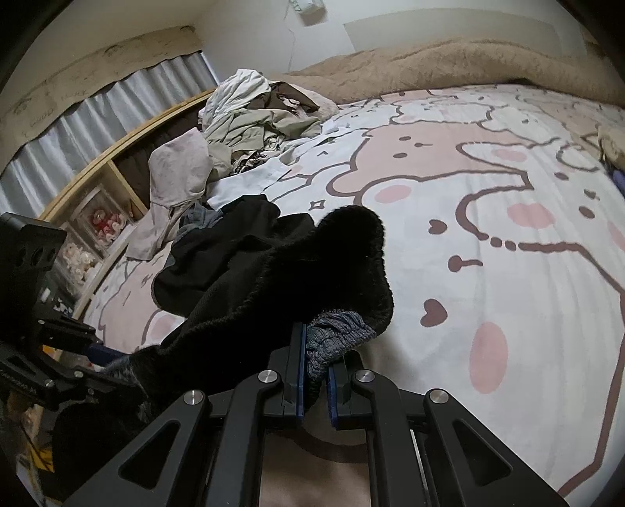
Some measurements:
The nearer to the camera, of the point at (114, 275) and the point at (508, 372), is the point at (508, 372).
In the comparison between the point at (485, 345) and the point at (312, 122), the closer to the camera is the point at (485, 345).
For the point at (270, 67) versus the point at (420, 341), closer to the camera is the point at (420, 341).
